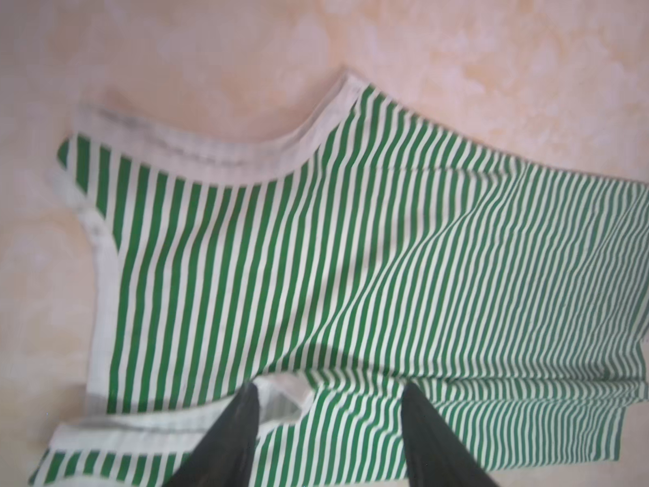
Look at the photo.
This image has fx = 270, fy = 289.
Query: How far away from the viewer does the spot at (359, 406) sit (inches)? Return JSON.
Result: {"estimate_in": 9.0}
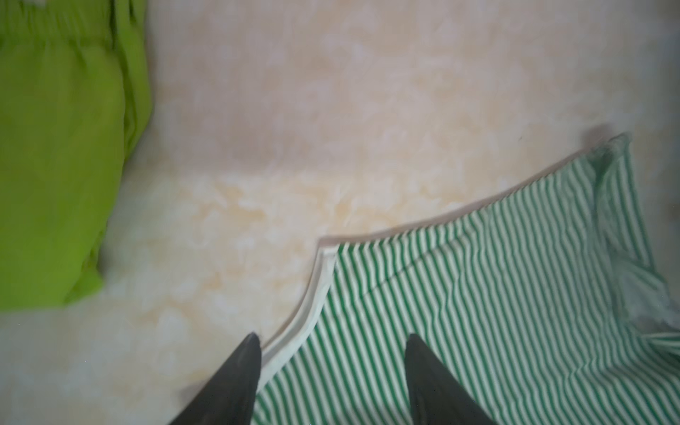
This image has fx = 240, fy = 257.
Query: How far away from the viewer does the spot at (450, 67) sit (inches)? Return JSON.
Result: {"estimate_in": 9.2}
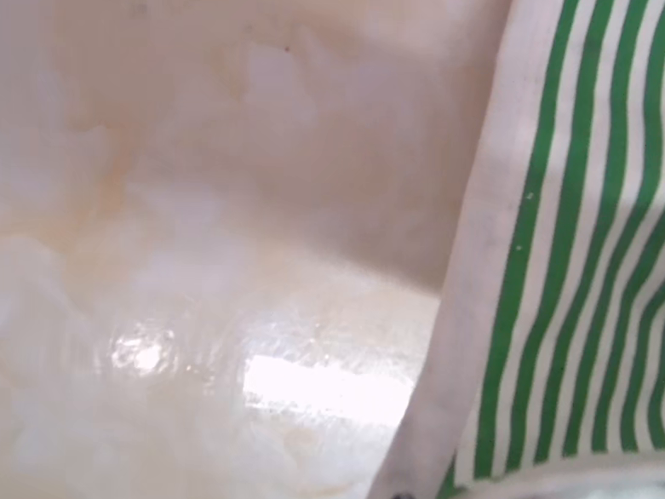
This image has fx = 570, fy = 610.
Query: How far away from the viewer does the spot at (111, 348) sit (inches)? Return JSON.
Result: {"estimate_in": 6.3}
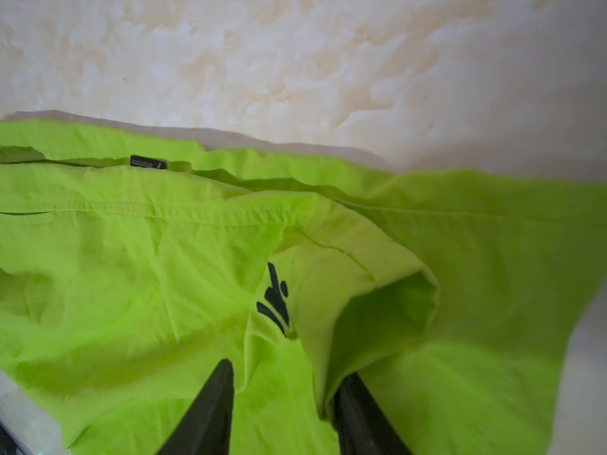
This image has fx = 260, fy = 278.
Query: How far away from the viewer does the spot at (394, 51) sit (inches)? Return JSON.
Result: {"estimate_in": 4.6}
